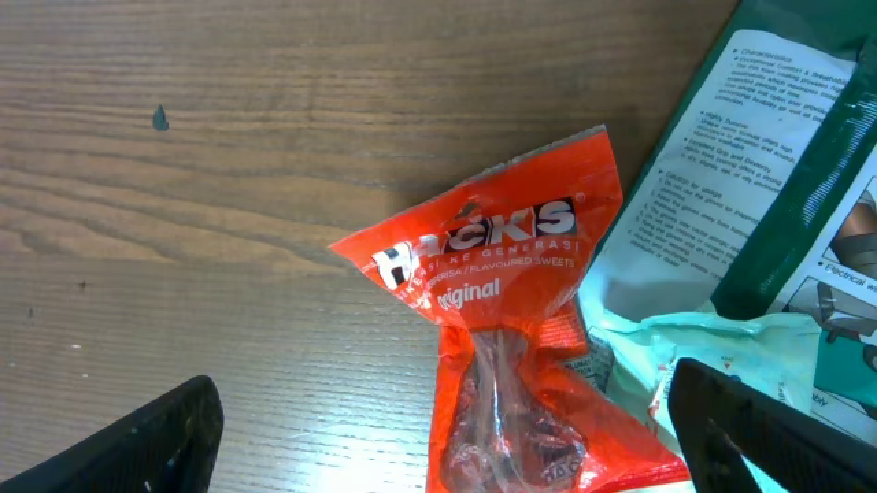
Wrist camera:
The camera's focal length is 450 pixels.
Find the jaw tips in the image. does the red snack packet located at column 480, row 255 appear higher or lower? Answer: higher
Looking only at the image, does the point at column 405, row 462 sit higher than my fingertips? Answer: no
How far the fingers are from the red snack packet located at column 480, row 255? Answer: around 3.3 in
